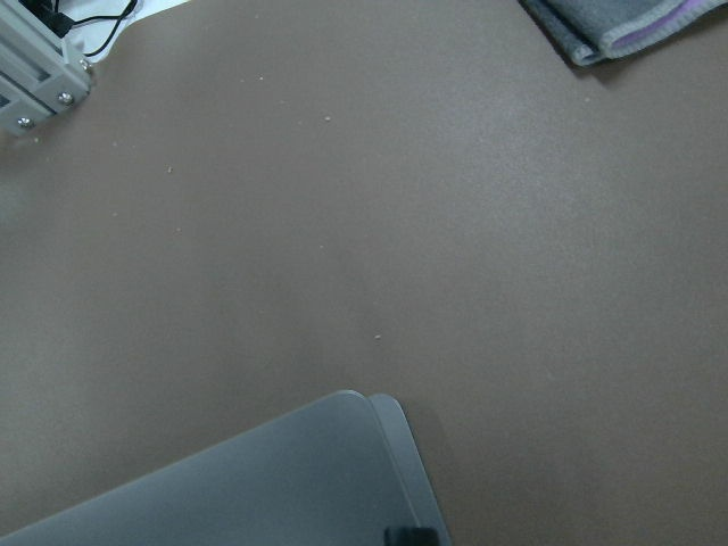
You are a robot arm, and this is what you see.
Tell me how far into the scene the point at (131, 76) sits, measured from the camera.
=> About 13.5in.
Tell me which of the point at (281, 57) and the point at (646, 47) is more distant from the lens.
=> The point at (281, 57).
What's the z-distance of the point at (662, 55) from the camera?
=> About 9.2in.
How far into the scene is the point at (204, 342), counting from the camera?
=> About 10.1in.
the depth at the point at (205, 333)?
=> About 10.2in.
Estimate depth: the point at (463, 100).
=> About 10.2in.
